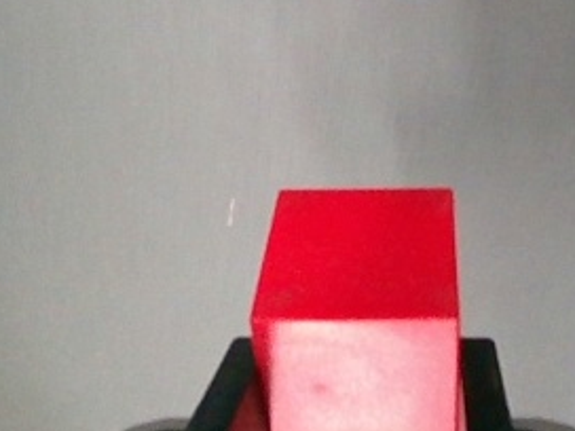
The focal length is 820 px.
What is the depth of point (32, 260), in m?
0.29
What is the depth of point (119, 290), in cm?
30.0
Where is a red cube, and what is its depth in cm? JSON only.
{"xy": [358, 286], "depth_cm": 14.0}
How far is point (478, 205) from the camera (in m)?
0.28
